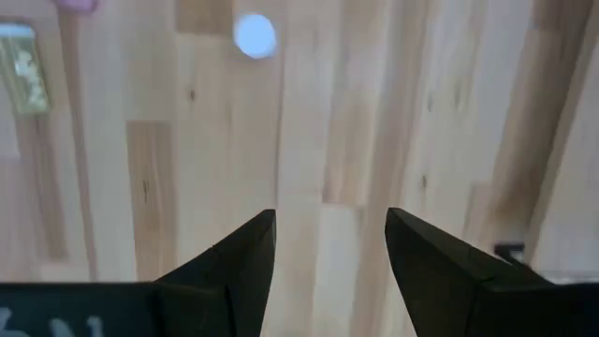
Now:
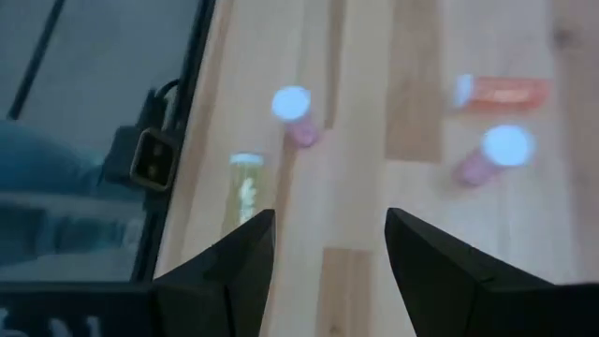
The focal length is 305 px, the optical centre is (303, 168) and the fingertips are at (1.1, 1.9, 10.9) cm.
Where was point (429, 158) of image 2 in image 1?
[218, 32]
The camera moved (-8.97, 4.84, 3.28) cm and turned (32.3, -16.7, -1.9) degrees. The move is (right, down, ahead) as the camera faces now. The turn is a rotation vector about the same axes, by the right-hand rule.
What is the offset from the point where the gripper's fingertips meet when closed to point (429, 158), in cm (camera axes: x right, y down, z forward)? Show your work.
In image 1: (218, 32)
Lens distortion: small
Without the rotation = (218, 32) rotated by (-32.3, 16.7, 1.9) degrees = (315, 214)
Disparity in x = 315 - 429 = -114 px
Pixels from centre = 315 - 303 = 12 px
Depth = (focal length · move right - pixels from centre · move ahead) / disparity = (305 · (-8.97) - 12 · 3.28) / (-114) = (-2735.85 - 39.36) / (-114) = -2775.21 / (-114) = 24.3 cm
Right of the camera = (x - centre x) · depth / focal length = (429 - 303) · 24.3 / 305 = 10.0 cm
Down from the camera = (y - centre y) · depth / focal length = (158 - 168) · 24.3 / 305 = -0.8 cm
From the fingertips = (right, down, depth) - fingertips = (10.0, -0.8, 24.3) - (1.1, 1.9, 10.9) = (8.9, -2.7, 13.4) cm
Between the fingers? no
